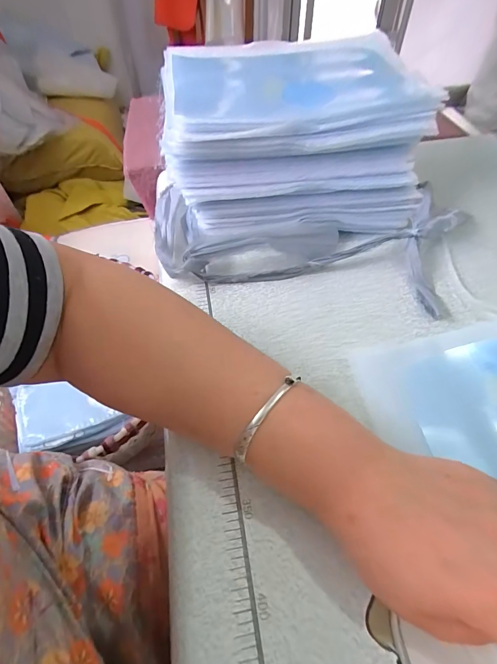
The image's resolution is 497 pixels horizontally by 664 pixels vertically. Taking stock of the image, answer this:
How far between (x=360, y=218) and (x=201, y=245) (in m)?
0.173

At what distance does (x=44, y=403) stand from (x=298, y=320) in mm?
496

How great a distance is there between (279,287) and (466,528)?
240 mm

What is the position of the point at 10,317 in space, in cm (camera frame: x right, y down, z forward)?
(-12.7, -0.7, 18.9)

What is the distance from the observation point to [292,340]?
0.309 m

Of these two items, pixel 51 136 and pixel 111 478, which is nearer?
pixel 111 478

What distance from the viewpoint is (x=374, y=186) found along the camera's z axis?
356 millimetres

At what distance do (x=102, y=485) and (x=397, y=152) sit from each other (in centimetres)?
45.2

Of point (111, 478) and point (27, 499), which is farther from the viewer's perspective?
point (111, 478)

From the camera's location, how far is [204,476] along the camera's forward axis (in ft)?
0.790

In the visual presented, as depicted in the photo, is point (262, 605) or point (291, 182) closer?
point (262, 605)

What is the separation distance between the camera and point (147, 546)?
0.346 metres

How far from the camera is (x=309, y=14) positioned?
1.479 metres

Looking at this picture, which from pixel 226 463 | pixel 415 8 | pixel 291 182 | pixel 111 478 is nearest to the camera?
pixel 226 463

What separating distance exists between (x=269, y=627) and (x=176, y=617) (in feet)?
0.172

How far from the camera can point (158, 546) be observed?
0.348 metres

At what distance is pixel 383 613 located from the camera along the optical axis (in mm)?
194

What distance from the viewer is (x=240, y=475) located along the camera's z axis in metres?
0.239

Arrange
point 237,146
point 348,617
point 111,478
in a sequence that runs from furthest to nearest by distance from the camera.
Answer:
point 111,478
point 237,146
point 348,617

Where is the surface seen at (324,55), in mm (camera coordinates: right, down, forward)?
(77, -279, 358)

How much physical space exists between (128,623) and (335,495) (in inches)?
10.64

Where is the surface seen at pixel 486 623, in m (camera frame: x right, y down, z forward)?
(0.104, 0.127, 0.155)

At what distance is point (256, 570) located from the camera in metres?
0.206
